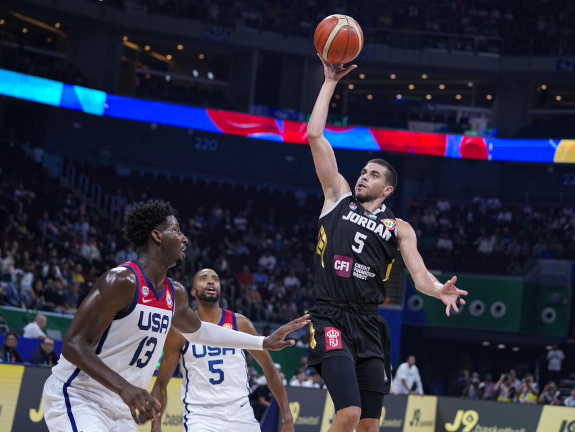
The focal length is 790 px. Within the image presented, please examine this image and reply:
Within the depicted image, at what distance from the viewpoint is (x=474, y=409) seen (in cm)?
1362

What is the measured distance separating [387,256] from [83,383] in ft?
8.00

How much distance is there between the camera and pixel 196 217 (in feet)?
91.8

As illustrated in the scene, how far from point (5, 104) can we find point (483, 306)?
61.0 feet

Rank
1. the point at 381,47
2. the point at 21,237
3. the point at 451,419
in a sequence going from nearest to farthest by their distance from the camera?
1. the point at 451,419
2. the point at 21,237
3. the point at 381,47

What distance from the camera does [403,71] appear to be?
32755mm

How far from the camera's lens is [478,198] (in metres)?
32.7

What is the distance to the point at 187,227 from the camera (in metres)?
27.6

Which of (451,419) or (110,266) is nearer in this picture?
(451,419)

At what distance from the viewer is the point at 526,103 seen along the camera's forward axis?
108 ft

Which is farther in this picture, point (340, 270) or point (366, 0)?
point (366, 0)

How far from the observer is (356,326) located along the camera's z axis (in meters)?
5.41

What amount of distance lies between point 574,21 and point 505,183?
7.22 metres

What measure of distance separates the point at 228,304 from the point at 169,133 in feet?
35.7

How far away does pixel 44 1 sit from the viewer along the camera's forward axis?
88.9 ft

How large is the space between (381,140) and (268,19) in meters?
6.61

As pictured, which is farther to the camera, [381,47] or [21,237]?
[381,47]

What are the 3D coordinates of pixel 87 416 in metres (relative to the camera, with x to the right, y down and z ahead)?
(-1.02, 1.02, 4.05)

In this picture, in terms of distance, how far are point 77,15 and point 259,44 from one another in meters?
6.91

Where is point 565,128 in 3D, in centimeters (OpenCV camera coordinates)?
(1110, -349, 3152)

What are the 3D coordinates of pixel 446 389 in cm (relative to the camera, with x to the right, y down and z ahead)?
(601, 656, 2983)

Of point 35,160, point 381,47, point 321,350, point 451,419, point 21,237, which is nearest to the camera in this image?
point 321,350

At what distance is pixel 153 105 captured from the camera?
28465 millimetres
